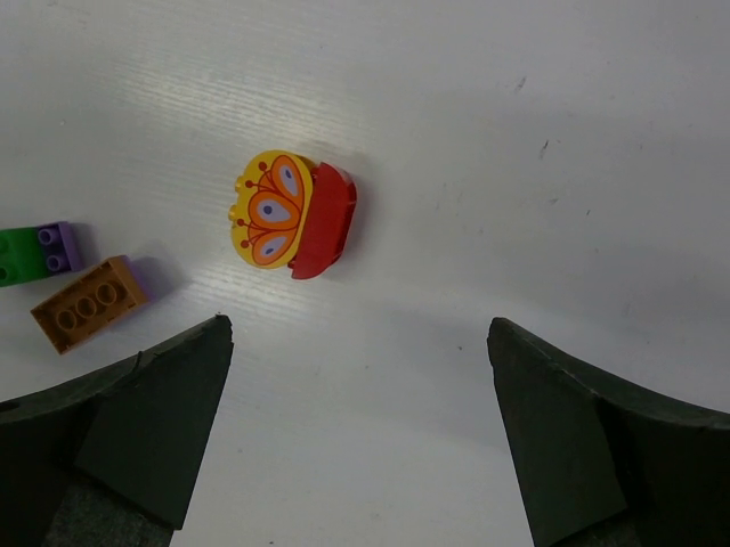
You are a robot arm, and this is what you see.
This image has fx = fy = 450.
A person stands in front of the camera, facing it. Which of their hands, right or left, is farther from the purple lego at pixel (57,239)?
Left
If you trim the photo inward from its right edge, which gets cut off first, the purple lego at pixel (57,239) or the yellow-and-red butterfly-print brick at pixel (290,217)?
The yellow-and-red butterfly-print brick
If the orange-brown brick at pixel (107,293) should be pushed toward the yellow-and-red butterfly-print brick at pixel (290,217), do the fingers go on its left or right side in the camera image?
Left
